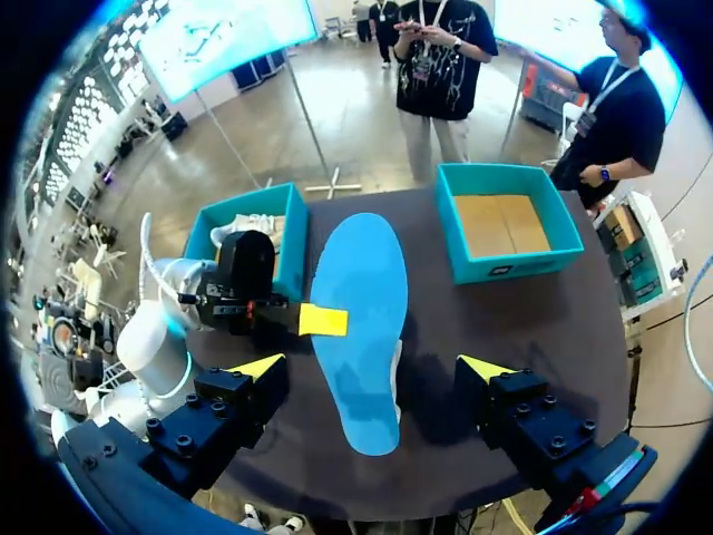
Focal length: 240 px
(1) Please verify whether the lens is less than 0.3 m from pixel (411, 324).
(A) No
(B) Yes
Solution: (A)
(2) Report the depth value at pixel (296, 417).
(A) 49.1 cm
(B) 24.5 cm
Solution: (A)
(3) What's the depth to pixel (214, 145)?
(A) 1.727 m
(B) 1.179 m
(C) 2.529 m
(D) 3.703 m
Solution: (C)
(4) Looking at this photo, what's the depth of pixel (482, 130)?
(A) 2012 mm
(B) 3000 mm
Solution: (A)
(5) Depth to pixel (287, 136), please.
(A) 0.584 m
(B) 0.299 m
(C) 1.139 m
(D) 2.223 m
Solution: (D)
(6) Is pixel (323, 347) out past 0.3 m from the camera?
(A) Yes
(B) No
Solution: (B)
